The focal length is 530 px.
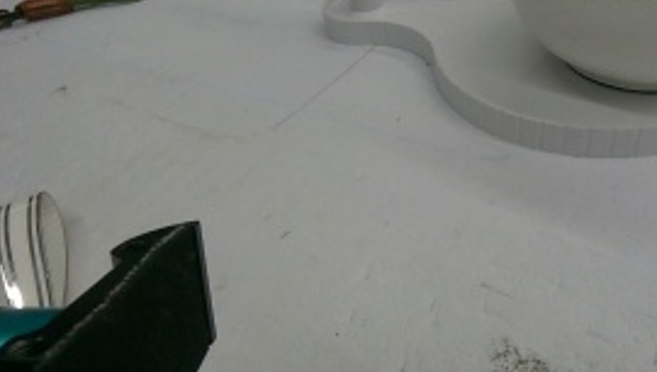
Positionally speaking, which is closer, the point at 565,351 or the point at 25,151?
the point at 565,351

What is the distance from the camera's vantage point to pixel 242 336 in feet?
0.617

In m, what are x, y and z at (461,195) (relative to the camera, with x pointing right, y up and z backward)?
(0.056, -0.004, -0.218)

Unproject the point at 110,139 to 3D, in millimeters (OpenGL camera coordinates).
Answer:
(-116, 24, -305)

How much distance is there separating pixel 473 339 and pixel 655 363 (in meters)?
0.056

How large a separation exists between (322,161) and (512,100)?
93mm

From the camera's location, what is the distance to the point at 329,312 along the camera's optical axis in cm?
18.8

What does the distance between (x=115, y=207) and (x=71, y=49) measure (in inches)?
8.15

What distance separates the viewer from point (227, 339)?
0.188 metres

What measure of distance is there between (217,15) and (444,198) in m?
0.268

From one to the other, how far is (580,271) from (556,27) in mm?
104

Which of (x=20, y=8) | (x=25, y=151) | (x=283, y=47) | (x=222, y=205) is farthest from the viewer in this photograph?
(x=20, y=8)

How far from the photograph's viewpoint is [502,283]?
0.593 ft

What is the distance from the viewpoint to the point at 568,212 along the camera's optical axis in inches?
7.82

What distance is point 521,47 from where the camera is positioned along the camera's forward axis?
0.896 feet

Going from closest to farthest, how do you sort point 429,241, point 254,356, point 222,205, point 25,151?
point 254,356 < point 429,241 < point 222,205 < point 25,151

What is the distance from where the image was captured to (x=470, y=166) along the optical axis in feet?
0.759

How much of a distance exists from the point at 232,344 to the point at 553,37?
0.588ft

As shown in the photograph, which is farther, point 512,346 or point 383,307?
point 383,307

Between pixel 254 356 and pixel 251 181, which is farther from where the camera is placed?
pixel 251 181

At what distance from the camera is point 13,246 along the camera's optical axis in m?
0.221

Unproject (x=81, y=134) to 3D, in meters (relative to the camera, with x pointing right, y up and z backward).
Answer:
(-0.135, 0.028, -0.316)

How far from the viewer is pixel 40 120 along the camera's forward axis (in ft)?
1.109
